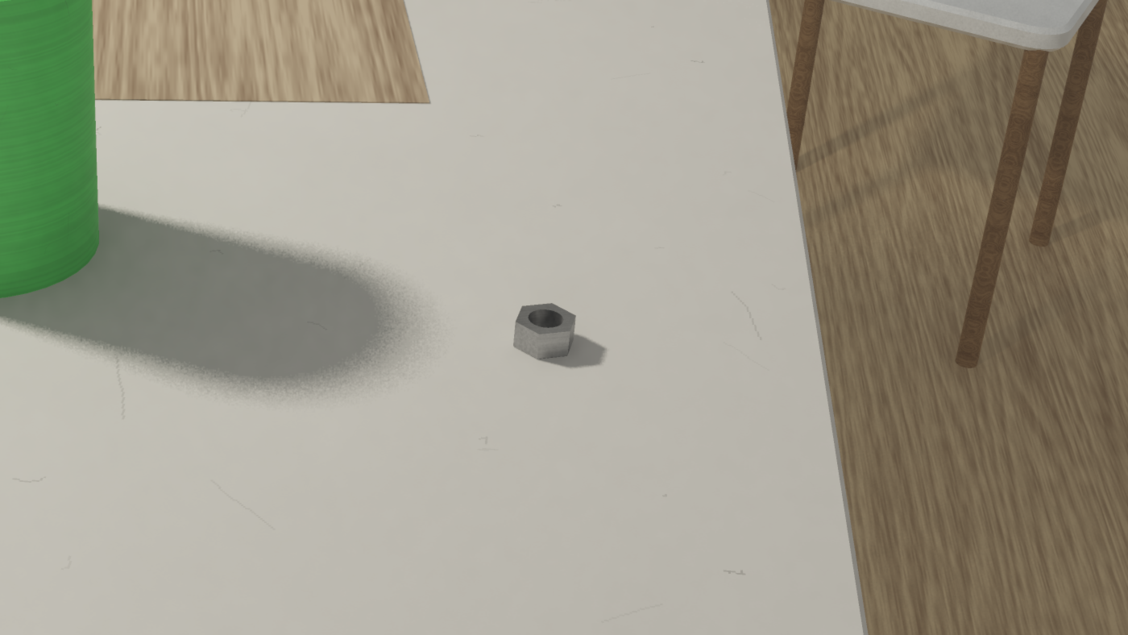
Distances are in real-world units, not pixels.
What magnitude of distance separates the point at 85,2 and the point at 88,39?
0.01 metres

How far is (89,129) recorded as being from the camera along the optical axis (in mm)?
709

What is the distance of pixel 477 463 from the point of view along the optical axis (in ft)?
2.12

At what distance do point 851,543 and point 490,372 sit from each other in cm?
13.9

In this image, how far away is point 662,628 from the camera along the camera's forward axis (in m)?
0.58

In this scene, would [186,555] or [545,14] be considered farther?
[545,14]

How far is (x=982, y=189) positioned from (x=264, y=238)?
7.789ft

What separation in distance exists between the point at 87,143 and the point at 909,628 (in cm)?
154.4

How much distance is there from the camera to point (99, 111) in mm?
835

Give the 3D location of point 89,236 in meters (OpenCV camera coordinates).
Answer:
(-0.169, -0.029, 0.727)

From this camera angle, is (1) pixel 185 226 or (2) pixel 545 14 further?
(2) pixel 545 14

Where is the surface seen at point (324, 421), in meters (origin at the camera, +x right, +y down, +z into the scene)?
(-0.077, 0.033, 0.658)

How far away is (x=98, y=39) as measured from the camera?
0.90m

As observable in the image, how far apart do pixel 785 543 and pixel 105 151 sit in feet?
1.10

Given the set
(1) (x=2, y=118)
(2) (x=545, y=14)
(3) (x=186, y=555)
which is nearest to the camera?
(3) (x=186, y=555)

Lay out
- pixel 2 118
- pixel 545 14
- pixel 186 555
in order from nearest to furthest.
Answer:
pixel 186 555 < pixel 2 118 < pixel 545 14

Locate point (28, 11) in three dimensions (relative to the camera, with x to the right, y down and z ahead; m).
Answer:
(-0.173, -0.099, 0.659)

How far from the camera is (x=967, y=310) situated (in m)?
2.54

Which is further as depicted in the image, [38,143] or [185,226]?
[185,226]

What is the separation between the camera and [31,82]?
26.44 inches

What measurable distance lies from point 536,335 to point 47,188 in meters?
0.17

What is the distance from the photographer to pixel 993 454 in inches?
94.72

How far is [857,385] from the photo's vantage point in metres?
2.51
